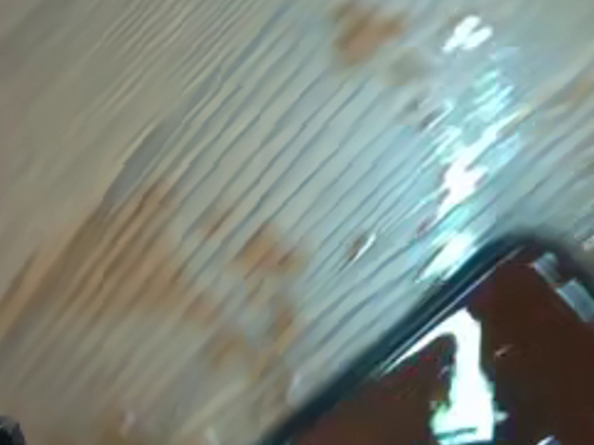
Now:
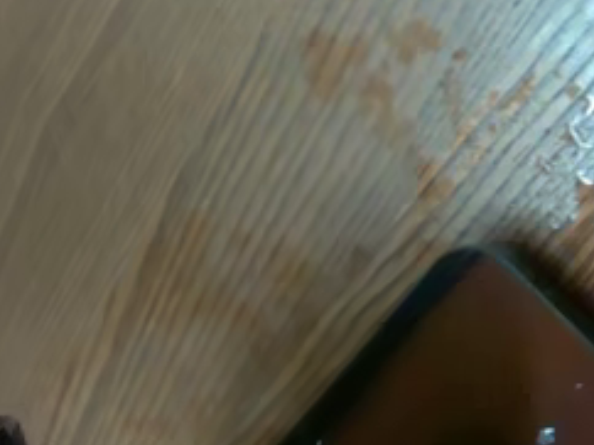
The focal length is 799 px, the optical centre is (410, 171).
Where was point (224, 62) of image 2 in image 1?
[235, 19]
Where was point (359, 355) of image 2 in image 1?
[345, 357]
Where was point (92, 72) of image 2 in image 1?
[57, 7]
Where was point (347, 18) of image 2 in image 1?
out of view
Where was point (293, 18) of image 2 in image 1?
out of view
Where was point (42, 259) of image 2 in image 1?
out of view
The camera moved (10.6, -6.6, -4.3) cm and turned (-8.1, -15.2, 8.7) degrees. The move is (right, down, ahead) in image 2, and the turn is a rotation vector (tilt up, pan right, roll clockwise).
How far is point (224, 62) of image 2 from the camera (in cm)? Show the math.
In image 1: (235, 19)
Lens distortion: small
Without the rotation = (235, 19) rotated by (8.1, 15.2, -8.7) degrees = (417, -84)
Parallax in x = 417 - 224 = 193 px
Pixels from centre = 417 - 410 = 7 px
Depth = (focal length × move right - pixels from centre × move ahead) / parallax = (799 × 10.6 - 7 × (-4.3)) / 193 = (8469.4 - (-30.1)) / 193 = 8499.5 / 193 = 44.0 cm
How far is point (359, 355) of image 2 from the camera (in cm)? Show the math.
In image 1: (345, 357)
Lens distortion: small
Without the rotation = (345, 357) rotated by (8.1, 15.2, -8.7) degrees = (578, 234)
Parallax in x = 578 - 359 = 219 px
Pixels from centre = 578 - 410 = 168 px
Depth = (focal length × move right - pixels from centre × move ahead) / parallax = (799 × 10.6 - 168 × (-4.3)) / 219 = (8469.4 - (-722.4)) / 219 = 9191.8 / 219 = 42.0 cm
